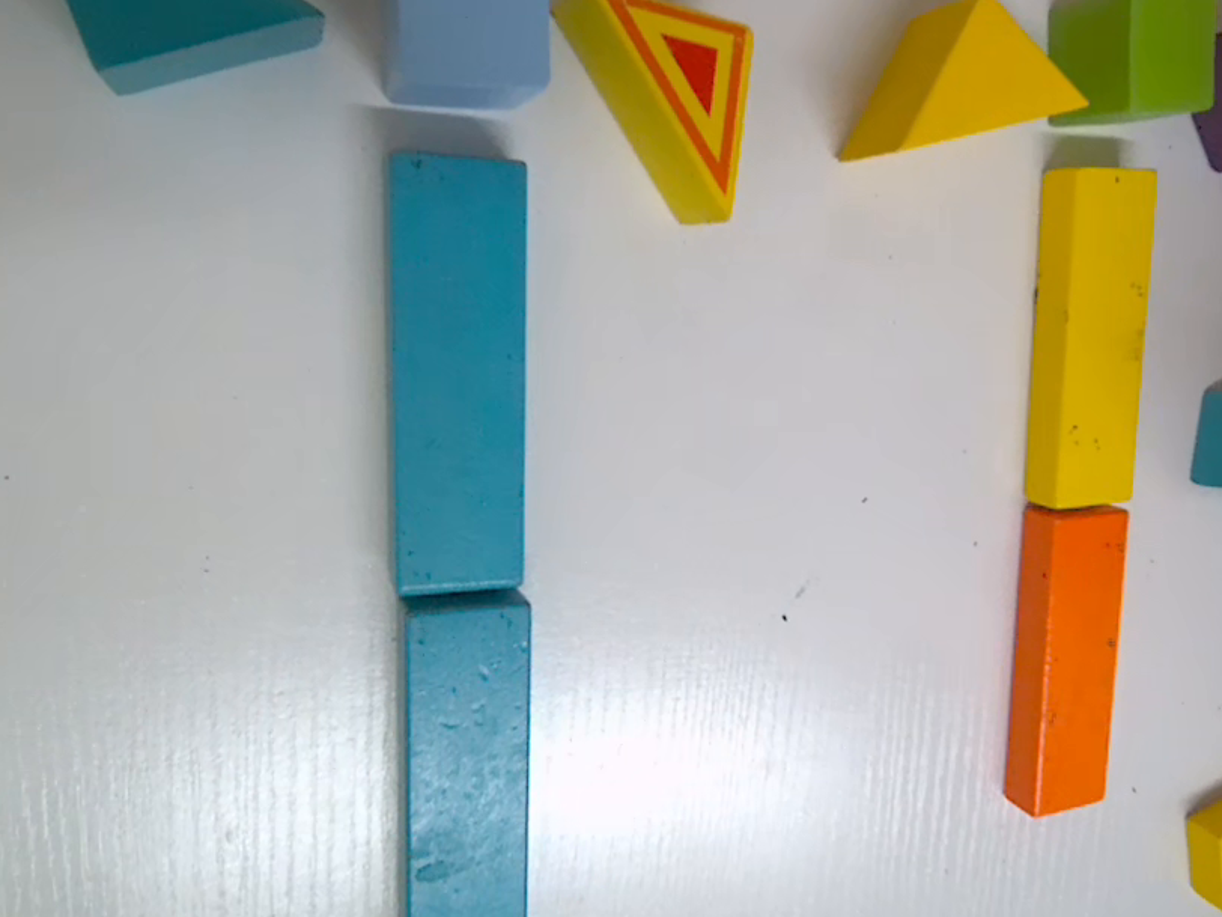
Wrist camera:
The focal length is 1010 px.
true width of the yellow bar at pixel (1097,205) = 33 mm.
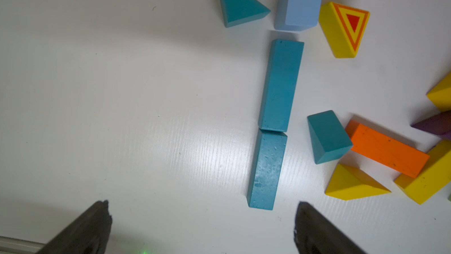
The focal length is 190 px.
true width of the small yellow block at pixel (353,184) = 30 mm.
